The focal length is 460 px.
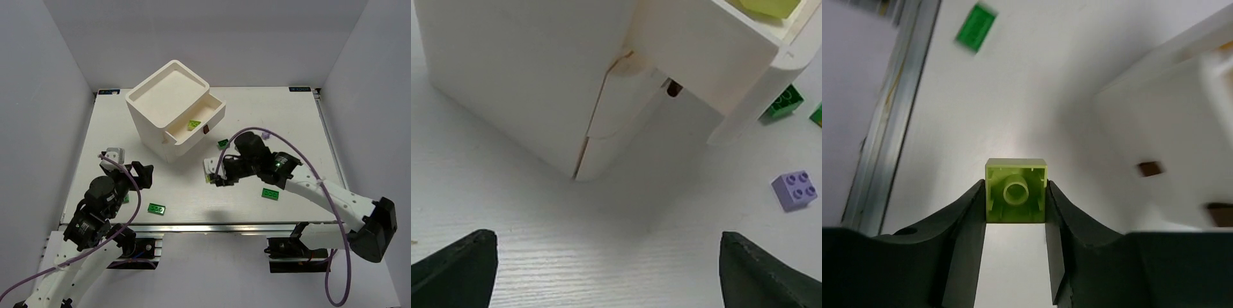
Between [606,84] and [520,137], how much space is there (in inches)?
5.51

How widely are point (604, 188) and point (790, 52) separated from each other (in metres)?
0.233

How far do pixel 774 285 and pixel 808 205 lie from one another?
1.362 feet

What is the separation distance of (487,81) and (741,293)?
0.310 metres

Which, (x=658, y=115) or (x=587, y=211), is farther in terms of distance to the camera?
(x=658, y=115)

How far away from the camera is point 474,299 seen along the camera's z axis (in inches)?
4.96

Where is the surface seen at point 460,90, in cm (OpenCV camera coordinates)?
(-13.9, -5.7, 41.0)

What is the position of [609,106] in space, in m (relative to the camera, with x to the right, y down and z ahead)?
(-0.005, -0.033, 0.325)

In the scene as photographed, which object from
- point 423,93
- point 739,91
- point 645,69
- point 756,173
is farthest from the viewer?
point 756,173

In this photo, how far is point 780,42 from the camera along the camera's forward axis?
235 mm

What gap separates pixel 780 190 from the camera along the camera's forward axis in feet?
1.521

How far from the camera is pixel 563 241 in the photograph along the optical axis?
0.391 m

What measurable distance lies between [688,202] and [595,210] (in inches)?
3.65

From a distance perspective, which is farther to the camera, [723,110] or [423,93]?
[423,93]

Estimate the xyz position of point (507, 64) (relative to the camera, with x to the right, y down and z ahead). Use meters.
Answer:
(-0.081, -0.066, 0.345)

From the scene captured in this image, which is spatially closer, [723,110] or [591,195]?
[723,110]

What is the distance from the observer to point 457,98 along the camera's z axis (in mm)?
426

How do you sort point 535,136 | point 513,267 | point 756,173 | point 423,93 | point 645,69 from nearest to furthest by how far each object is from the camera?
point 645,69
point 513,267
point 535,136
point 423,93
point 756,173

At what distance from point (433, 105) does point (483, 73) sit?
88mm

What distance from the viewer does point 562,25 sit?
0.287m

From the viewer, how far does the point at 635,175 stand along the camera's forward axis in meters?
0.441

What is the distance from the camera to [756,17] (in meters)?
0.341

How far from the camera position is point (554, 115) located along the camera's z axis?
36.1cm
